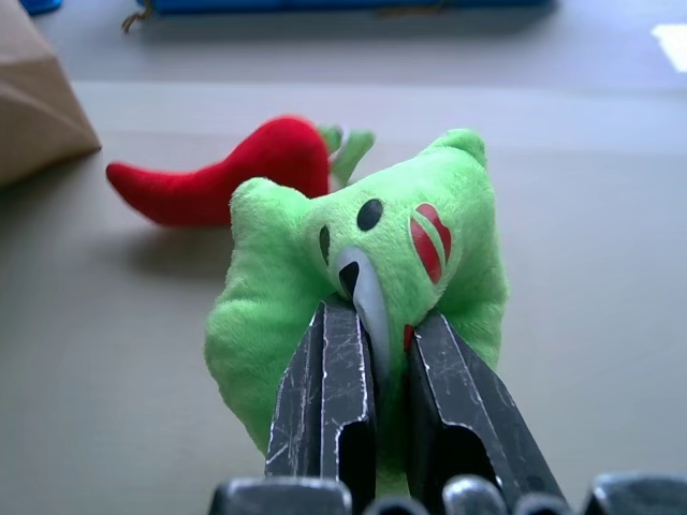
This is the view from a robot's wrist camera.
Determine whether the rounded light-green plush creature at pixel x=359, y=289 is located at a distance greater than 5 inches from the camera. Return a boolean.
False
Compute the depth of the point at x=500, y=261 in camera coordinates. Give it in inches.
Approx. 4.3 inches.
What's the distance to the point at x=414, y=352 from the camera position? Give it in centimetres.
Approx. 7.1 centimetres.
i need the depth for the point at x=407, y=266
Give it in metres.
Approx. 0.077 metres.
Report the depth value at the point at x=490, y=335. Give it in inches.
Approx. 4.1 inches.
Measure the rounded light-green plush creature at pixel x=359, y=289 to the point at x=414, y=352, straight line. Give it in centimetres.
Approx. 1.6 centimetres.
